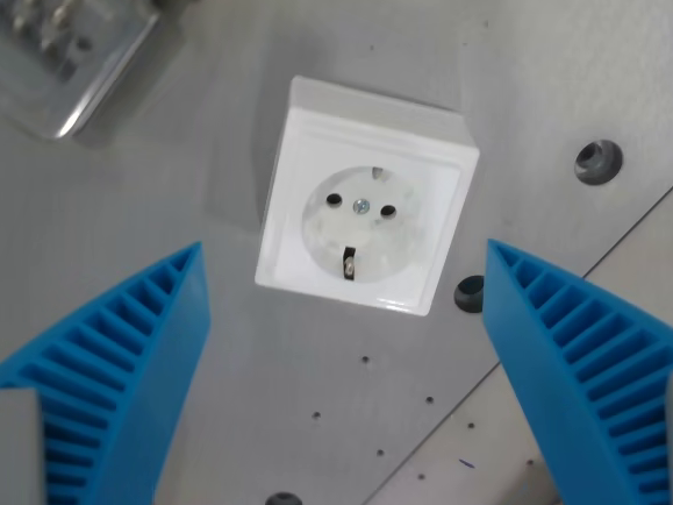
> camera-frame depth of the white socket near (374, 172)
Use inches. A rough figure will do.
around 9 in
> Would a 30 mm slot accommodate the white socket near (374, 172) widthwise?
no
